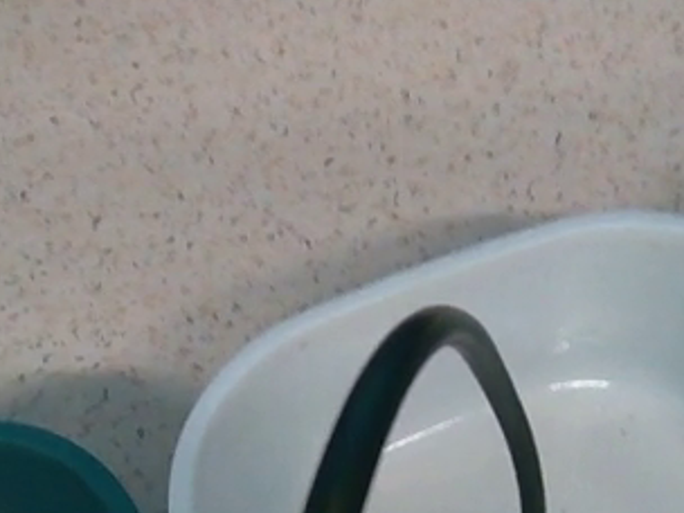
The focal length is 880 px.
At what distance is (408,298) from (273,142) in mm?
146

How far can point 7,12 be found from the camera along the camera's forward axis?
1.388 feet

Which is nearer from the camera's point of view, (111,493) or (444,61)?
(111,493)

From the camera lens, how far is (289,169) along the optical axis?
1.123ft

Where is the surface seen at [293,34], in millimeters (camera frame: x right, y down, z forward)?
(-22, -96, 393)

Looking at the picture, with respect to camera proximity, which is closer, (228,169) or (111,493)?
(111,493)

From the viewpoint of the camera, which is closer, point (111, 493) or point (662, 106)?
point (111, 493)

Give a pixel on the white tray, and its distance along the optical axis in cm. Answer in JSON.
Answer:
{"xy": [226, 417], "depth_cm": 20.7}

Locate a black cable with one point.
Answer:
(439, 331)

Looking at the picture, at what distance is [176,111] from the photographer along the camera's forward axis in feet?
1.207

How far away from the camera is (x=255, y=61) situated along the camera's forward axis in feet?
1.261

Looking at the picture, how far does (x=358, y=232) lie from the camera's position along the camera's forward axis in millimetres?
320

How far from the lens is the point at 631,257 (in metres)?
0.235

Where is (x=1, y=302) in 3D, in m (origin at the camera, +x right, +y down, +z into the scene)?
(-0.125, 0.017, 0.312)

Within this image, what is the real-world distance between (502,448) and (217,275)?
0.118 meters

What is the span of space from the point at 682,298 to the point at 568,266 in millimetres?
32

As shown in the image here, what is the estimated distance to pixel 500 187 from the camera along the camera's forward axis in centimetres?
32.8

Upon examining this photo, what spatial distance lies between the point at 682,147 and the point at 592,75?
49 mm

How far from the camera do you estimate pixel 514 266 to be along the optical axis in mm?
230
